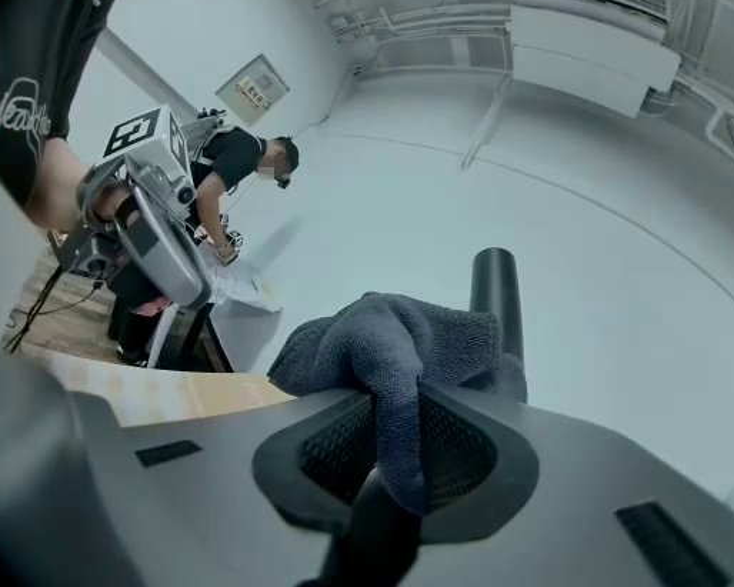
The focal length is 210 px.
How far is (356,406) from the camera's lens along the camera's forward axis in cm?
8.4

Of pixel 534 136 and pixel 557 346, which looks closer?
pixel 557 346

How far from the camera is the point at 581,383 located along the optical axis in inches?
22.32

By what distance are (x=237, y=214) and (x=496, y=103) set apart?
256.6 cm

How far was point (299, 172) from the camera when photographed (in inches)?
71.17

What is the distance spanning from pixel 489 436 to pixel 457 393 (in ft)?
0.088

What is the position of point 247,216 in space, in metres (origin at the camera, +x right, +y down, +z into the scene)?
(-1.214, -0.746, 1.982)

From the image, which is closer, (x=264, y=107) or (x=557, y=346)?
(x=557, y=346)

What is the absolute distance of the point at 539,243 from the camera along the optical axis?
0.781 meters

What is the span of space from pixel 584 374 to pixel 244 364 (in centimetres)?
186.4

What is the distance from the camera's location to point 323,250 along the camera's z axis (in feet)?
4.429

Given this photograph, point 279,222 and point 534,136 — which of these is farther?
point 279,222

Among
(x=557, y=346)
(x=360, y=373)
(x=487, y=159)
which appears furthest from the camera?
(x=487, y=159)

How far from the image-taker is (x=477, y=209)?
3.171 ft

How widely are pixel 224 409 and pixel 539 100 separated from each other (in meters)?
2.427

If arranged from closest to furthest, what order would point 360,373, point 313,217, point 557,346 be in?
1. point 360,373
2. point 557,346
3. point 313,217

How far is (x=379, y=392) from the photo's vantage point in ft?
0.296

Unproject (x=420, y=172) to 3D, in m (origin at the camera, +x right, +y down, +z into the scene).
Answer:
(0.323, -0.765, 1.200)

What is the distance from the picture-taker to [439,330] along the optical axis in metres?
0.108

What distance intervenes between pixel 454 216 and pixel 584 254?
2.186 feet

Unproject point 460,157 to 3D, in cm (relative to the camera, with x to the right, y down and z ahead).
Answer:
(56.3, -84.1, 109.9)

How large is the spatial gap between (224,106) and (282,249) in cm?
147.5

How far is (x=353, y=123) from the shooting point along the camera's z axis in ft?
5.636
